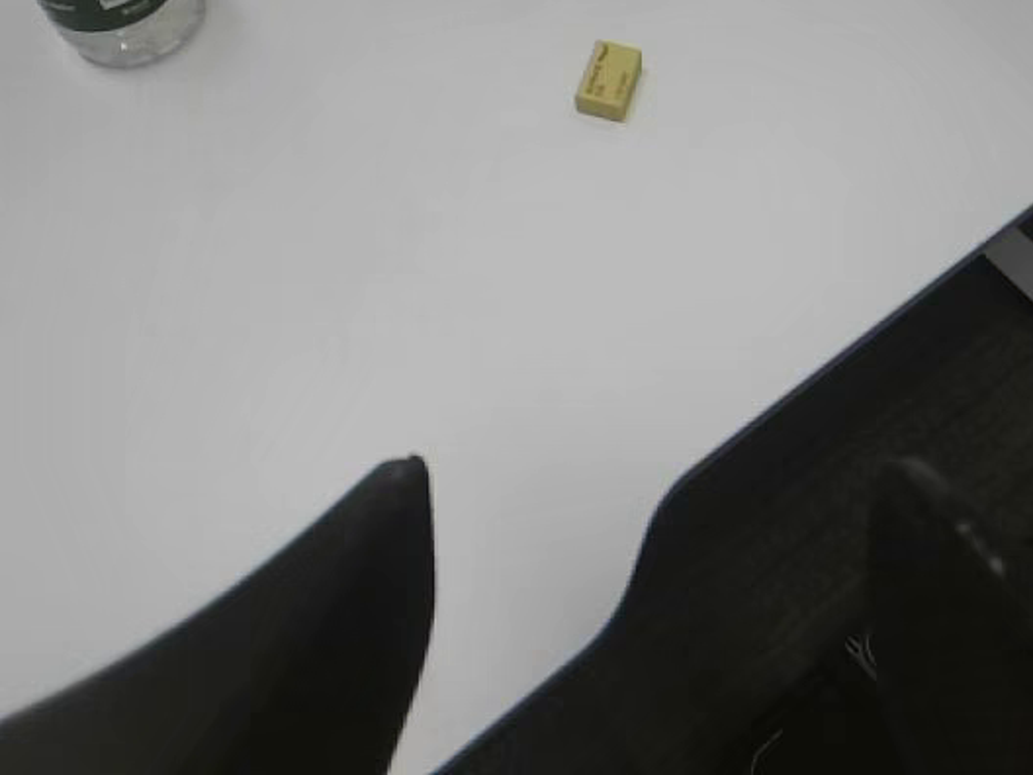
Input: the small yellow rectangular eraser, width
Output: Looks like 22 millimeters.
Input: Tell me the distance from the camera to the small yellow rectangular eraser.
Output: Looks like 399 millimeters.
